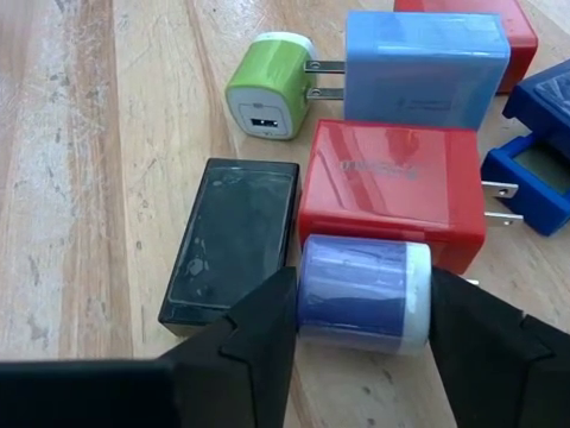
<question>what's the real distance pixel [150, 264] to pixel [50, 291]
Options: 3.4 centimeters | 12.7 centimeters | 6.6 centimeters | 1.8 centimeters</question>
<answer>3.4 centimeters</answer>
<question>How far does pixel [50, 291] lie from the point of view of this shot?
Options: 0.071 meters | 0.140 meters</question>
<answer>0.140 meters</answer>
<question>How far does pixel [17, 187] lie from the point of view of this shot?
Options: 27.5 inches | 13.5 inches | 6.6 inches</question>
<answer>6.6 inches</answer>
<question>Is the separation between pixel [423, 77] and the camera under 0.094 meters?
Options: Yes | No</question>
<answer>No</answer>
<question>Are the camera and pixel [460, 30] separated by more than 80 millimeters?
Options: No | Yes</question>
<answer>Yes</answer>
